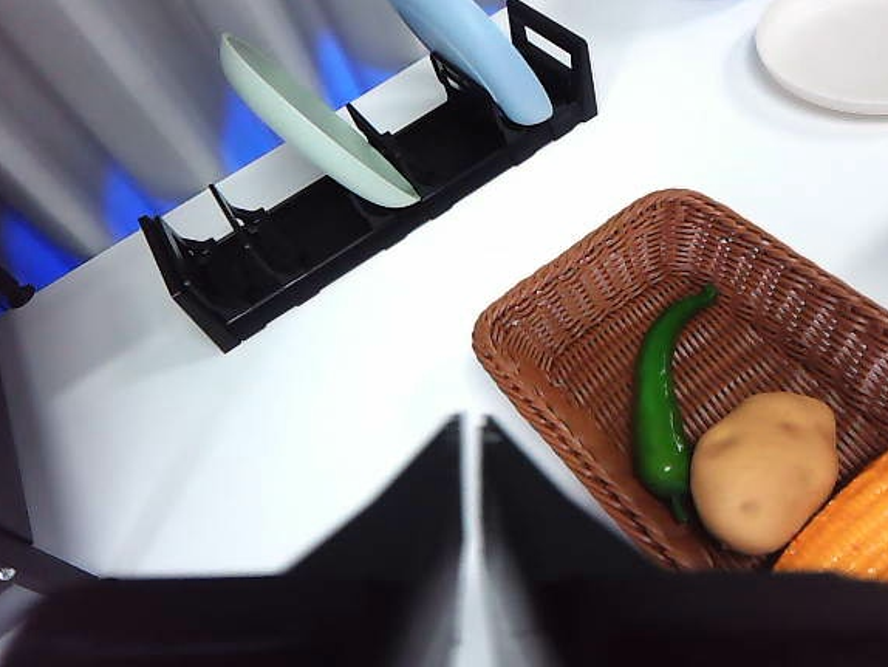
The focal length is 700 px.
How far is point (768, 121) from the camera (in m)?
0.611
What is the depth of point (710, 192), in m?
0.576
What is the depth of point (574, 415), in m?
0.444
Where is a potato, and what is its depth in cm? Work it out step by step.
Position in the image: (763, 472)
Opposite edges: (708, 530), (821, 403)
Size in pixels = √((821 - 708)² + (530 - 403)²) = 170 px
Physical size ≈ 9.0 cm
Depth = focal length × physical size / size in pixels = 700 × 9.0 / 170 = 37.1 cm
